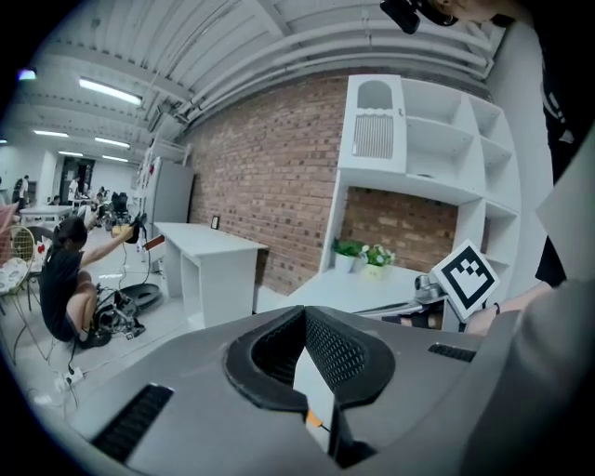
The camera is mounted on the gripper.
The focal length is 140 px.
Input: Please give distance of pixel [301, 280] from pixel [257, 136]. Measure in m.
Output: Around 1.412m, point to point.
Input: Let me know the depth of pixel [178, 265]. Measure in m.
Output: That's 1.120m.
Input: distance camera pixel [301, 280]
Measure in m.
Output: Approximately 1.039m.
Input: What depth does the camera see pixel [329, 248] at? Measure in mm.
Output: It's about 696mm away.
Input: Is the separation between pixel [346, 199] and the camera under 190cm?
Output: yep
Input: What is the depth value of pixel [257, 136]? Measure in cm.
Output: It's 119.2cm away.
